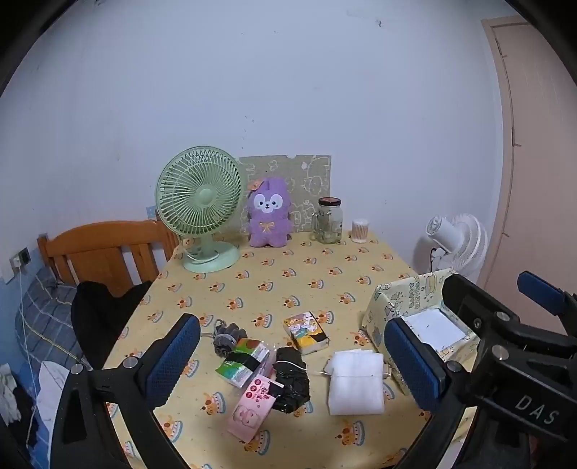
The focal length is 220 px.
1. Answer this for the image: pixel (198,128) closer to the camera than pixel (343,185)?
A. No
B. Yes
B
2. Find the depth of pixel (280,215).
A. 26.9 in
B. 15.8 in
A
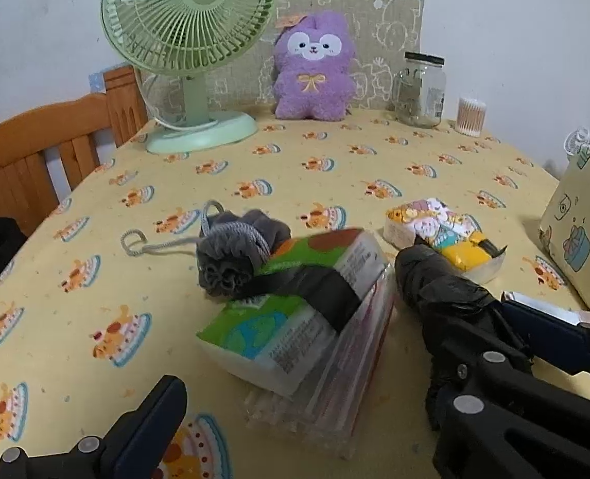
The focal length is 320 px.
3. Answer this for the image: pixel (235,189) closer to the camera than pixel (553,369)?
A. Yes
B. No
B
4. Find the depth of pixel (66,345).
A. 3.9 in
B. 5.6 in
B
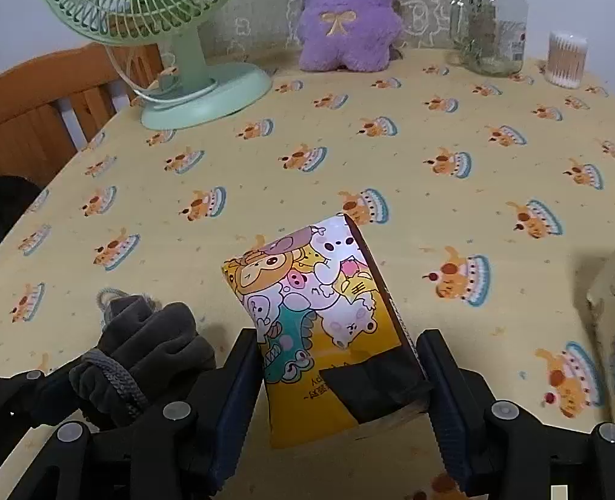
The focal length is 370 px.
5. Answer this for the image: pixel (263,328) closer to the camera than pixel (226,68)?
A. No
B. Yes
B
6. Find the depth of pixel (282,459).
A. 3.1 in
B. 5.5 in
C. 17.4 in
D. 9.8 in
B
